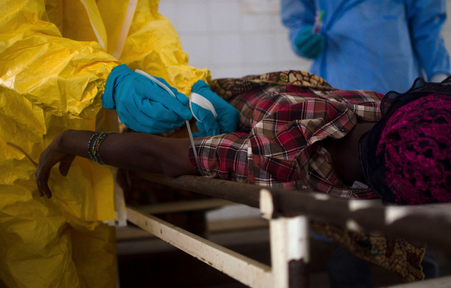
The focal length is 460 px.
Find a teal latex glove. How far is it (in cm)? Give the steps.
Location: (144, 101)
Endpoints: (106, 83), (188, 119)
Size in pixels = √((188 - 106)² + (119 - 83)²) = 90 px
True size ≈ 15.4 cm
Depth = focal length · true size / size in pixels = 460 · 15.4 / 90 = 78.7 cm
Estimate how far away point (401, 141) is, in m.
0.598
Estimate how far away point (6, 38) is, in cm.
78.6
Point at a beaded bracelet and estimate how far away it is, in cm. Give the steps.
Location: (97, 146)
Endpoints: (95, 161), (103, 132)
Size in pixels = √((103 - 95)² + (161 - 132)²) = 30 px
True size ≈ 5.4 cm
Depth = focal length · true size / size in pixels = 460 · 5.4 / 30 = 82.8 cm
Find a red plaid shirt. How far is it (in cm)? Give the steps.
Location: (287, 137)
Endpoints: (190, 162), (379, 114)
Size in pixels = √((379 - 190)² + (162 - 114)²) = 195 px
True size ≈ 31.0 cm
Depth = focal length · true size / size in pixels = 460 · 31.0 / 195 = 73.1 cm
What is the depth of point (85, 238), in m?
1.028
